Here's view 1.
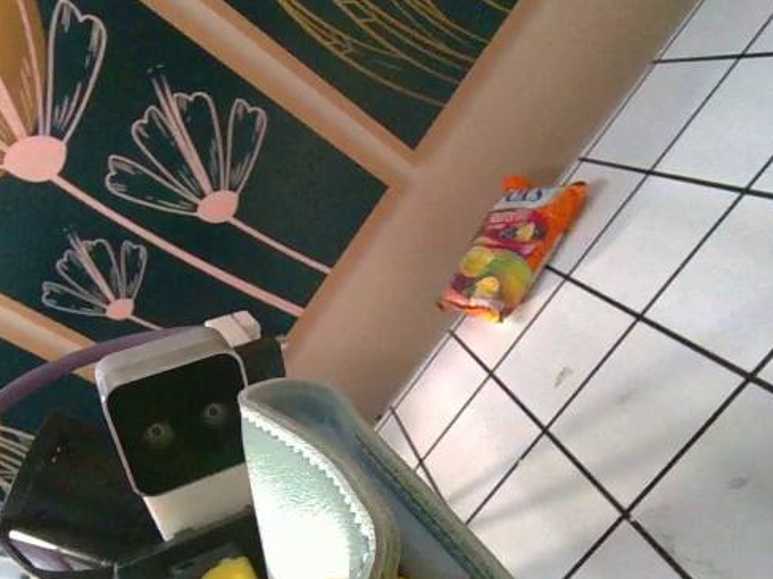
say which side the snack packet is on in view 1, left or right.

right

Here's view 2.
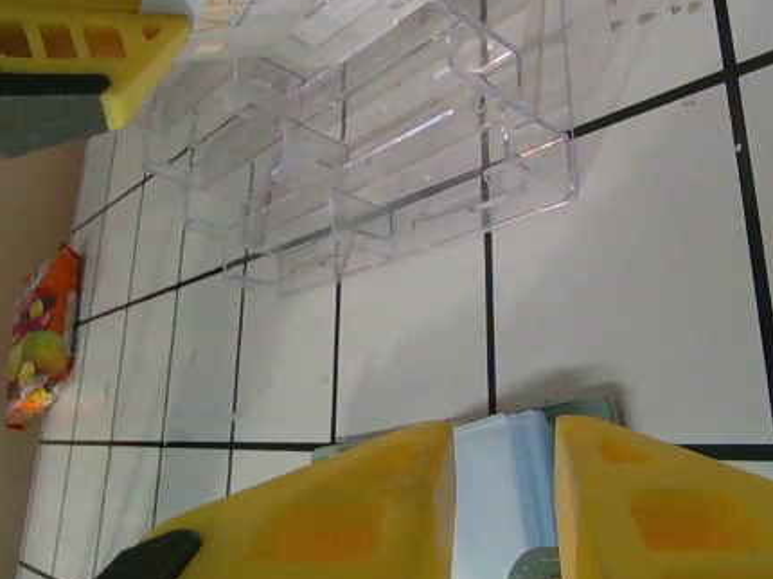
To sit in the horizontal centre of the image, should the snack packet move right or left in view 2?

right

